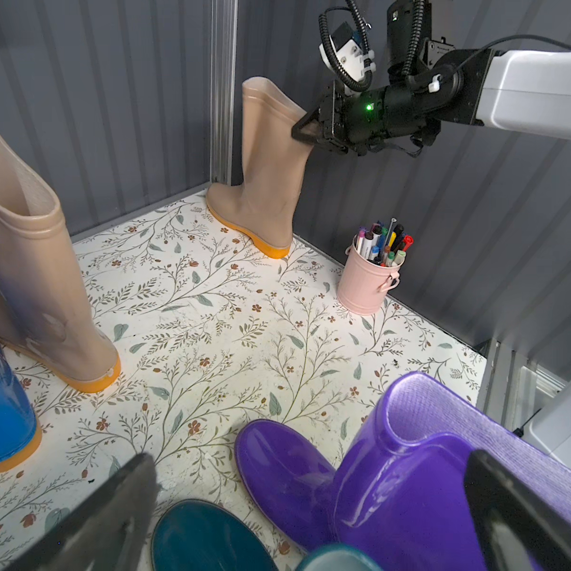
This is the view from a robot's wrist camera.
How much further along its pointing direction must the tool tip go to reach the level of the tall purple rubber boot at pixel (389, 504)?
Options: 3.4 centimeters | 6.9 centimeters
6.9 centimeters

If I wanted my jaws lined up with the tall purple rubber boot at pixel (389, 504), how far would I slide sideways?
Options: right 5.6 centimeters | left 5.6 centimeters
right 5.6 centimeters

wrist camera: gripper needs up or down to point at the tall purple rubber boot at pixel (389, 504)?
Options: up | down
down

